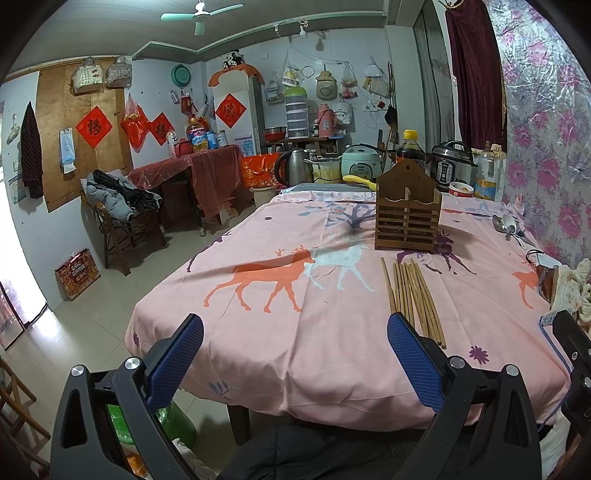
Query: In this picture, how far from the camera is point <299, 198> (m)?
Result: 0.86
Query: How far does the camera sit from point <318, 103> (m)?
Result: 2.24
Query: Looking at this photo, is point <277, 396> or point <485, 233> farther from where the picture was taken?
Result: point <485, 233>
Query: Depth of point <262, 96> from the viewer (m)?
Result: 2.33
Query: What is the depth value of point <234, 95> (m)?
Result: 2.13
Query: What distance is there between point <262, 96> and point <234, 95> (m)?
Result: 0.38
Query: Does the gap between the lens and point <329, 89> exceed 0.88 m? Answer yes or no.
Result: yes
